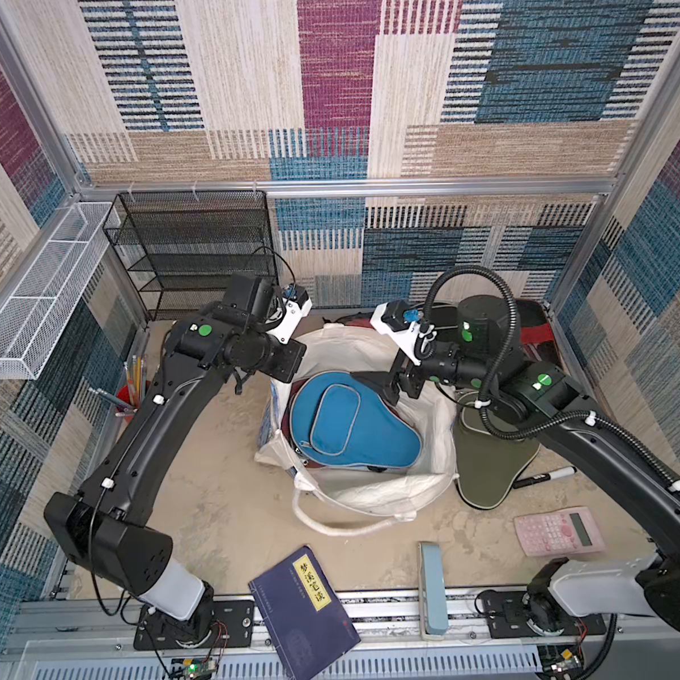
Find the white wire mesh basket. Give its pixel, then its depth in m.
(17, 343), 0.714 m
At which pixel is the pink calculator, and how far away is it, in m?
(563, 531), 0.830 m
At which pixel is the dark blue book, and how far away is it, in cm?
(297, 604), 76.3 cm
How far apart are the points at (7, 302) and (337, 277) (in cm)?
73.8
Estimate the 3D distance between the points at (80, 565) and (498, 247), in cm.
109.1
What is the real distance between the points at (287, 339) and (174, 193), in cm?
51.0
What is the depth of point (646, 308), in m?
0.902
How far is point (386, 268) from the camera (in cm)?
116.9
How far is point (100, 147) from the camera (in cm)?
88.9
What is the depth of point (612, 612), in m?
0.561
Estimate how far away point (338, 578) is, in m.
0.795
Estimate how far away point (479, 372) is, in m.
0.546
